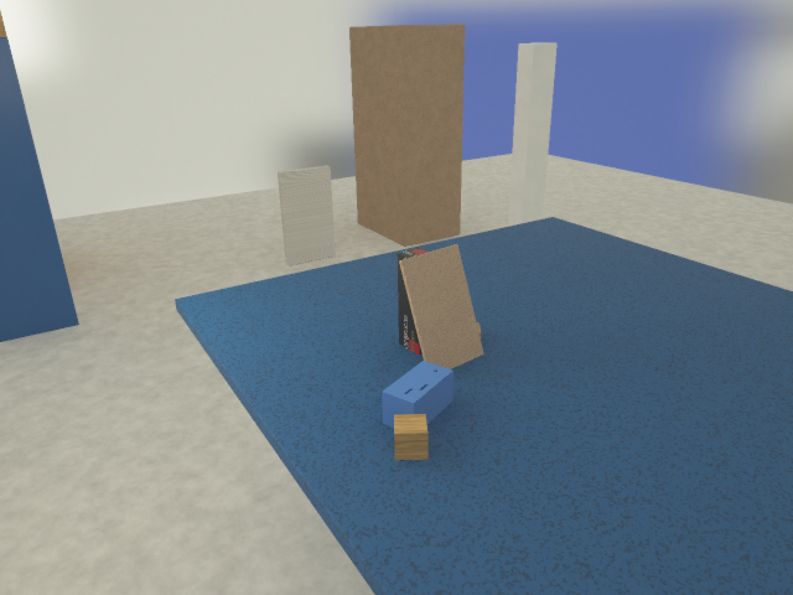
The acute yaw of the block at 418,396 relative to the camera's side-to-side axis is 55°.
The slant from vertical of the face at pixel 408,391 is 90°.
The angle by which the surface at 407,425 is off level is 0°.
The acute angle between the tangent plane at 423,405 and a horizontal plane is 89°.
